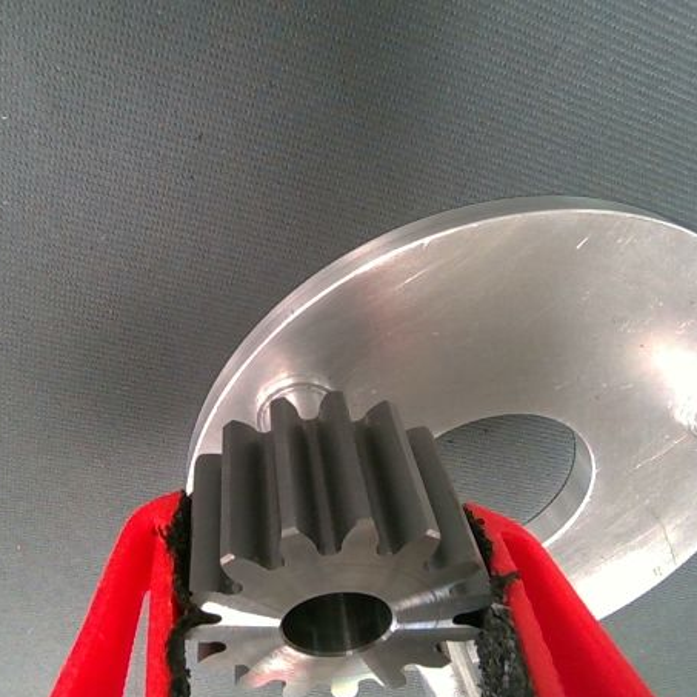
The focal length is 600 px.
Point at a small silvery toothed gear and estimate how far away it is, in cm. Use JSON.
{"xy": [337, 562], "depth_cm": 7.3}
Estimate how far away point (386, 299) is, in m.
0.106
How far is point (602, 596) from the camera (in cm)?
16.0
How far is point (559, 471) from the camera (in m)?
0.144
